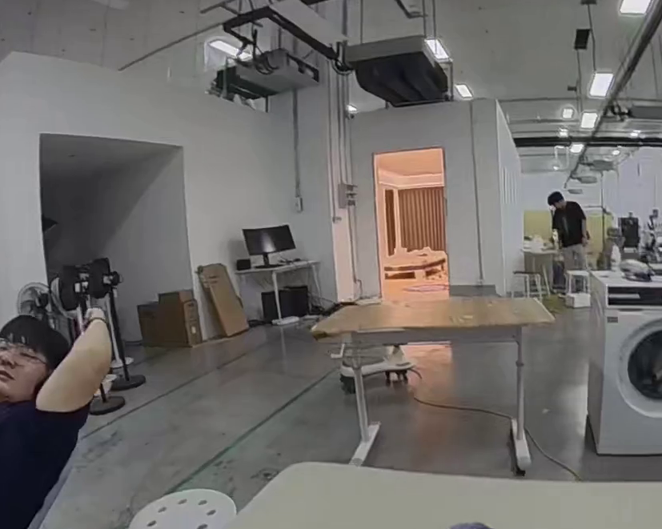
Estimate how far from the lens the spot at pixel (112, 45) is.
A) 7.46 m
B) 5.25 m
A
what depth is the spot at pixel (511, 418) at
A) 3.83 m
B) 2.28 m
B
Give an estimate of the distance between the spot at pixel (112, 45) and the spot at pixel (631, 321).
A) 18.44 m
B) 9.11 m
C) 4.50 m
B
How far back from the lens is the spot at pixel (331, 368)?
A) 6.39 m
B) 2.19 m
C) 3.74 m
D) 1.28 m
C
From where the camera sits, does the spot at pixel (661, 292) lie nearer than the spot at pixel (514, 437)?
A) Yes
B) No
A
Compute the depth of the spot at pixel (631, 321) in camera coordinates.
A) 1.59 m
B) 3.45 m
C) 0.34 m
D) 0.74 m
A
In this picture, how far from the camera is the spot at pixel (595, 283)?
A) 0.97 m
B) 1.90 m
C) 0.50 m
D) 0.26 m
B
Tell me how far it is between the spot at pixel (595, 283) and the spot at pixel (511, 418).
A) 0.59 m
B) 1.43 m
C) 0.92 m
C
